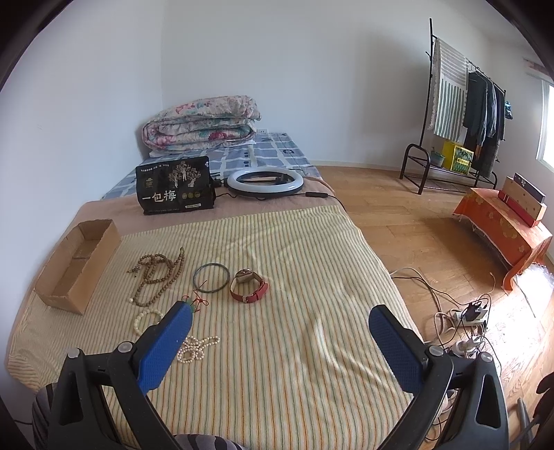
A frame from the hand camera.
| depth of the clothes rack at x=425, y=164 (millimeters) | 1408 |
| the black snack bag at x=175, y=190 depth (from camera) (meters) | 0.54 |
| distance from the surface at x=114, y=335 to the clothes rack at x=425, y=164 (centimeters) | 209 |
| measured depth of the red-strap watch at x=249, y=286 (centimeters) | 37 |
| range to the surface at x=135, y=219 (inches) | 21 |
